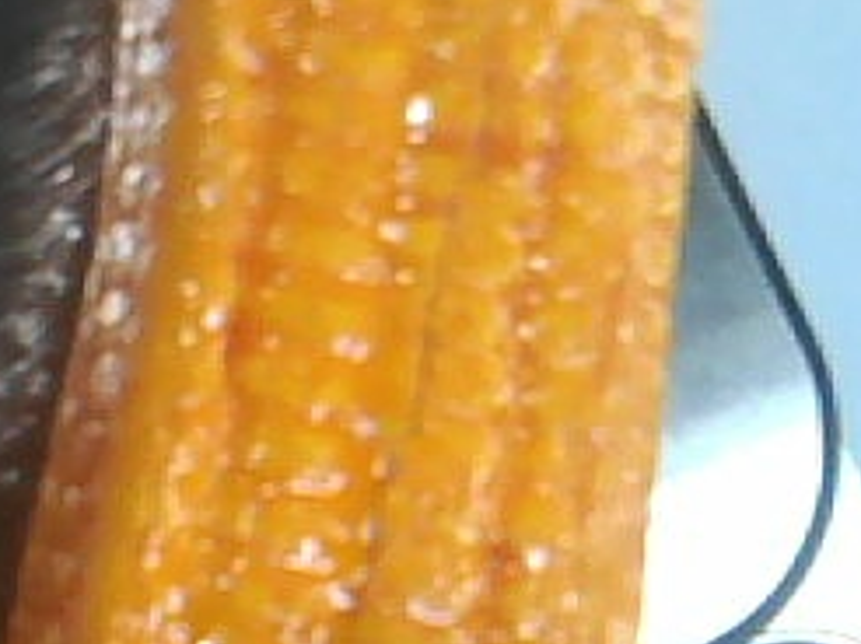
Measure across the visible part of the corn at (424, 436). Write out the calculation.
True size: about 3.8 cm
Opposite edges: (67, 382), (648, 471)
Size in pixels = sqrt((648 - 67)^2 + (471 - 382)^2) = 588 px
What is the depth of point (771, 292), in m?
0.156
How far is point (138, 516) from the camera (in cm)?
10.3
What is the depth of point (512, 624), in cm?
10.5
